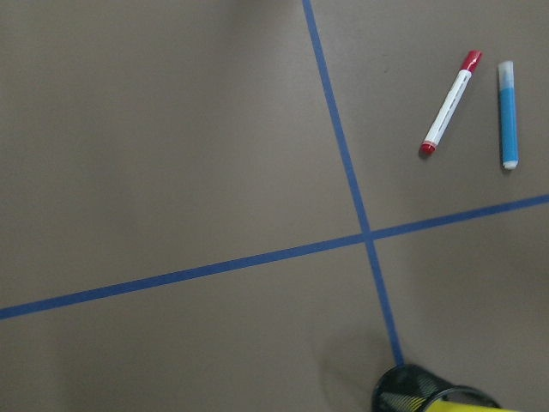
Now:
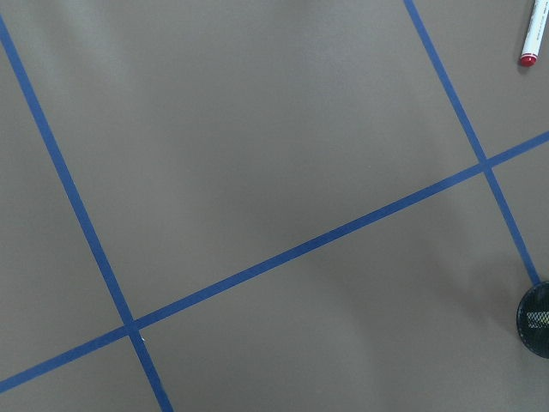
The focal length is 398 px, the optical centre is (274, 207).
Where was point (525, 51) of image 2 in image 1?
[426, 139]
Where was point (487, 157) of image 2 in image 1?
[371, 229]
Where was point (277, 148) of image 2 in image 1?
[168, 180]
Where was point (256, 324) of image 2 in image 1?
[103, 346]
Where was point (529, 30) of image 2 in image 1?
[434, 122]
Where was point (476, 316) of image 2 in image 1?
[329, 385]
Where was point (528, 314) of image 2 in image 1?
[385, 394]
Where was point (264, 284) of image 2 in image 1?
[122, 307]
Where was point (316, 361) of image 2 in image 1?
[154, 397]
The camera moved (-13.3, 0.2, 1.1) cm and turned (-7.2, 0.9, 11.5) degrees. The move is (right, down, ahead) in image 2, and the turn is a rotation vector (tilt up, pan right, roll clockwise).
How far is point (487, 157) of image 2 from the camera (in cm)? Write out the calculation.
In image 1: (371, 229)
Lens distortion: small
With the camera's turn undone = (371, 229) rotated by (7.2, -0.9, -11.5) degrees = (362, 160)
Parallax in x = 362 − 487 = -125 px
Pixels from centre = 362 − 274 = 88 px
Depth = (focal length × move right − pixels from centre × move ahead) / parallax = (398 × (-13.3) − 88 × 1.1) / (-125) = (-5293.4 − 96.8) / (-125) = -5390.2 / (-125) = 43.1 cm
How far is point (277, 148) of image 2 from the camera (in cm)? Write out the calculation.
In image 1: (168, 180)
Lens distortion: small
With the camera's turn undone = (168, 180) rotated by (7.2, -0.9, -11.5) degrees = (151, 152)
Parallax in x = 151 − 277 = -126 px
Pixels from centre = 151 − 274 = -123 px
Depth = (focal length × move right − pixels from centre × move ahead) / parallax = (398 × (-13.3) − (-123) × 1.1) / (-126) = (-5293.4 − (-135.3)) / (-126) = -5158.1 / (-126) = 40.9 cm
